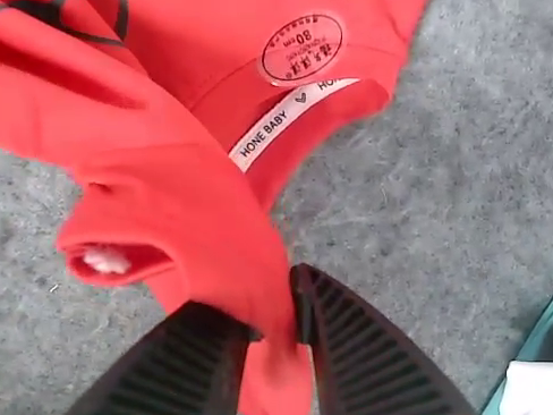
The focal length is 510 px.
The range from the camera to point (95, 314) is 9.5 inches.
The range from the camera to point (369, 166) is 9.1 inches.
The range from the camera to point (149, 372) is 3.7 inches.
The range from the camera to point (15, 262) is 9.1 inches.
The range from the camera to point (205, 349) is 4.1 inches.
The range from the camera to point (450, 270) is 9.8 inches.
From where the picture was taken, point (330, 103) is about 8.3 inches away.
